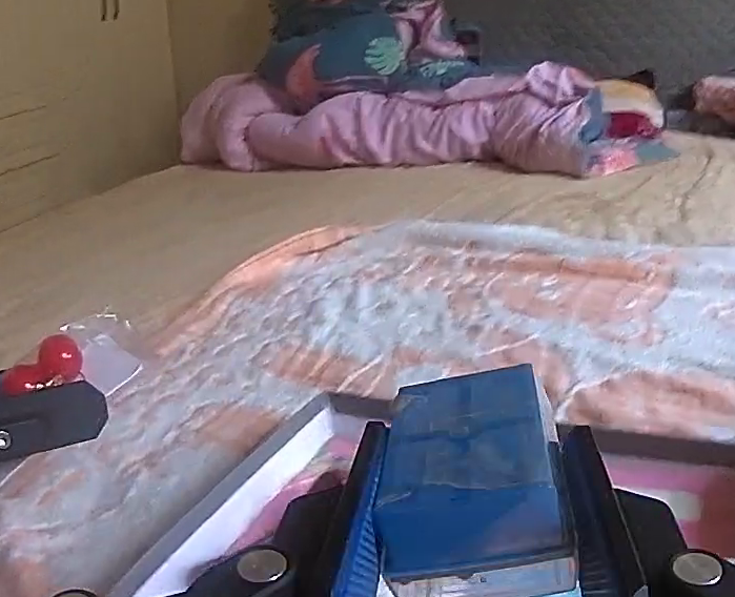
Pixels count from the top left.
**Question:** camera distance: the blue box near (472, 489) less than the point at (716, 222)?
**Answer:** Yes.

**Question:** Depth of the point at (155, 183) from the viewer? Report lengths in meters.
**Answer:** Roughly 1.59 m.

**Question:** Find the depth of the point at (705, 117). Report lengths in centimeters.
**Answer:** Roughly 163 cm.

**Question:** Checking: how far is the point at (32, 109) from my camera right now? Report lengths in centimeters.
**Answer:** Roughly 230 cm.

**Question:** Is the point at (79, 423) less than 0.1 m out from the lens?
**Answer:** No.

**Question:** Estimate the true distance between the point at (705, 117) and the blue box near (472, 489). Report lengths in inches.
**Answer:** Roughly 74 in.

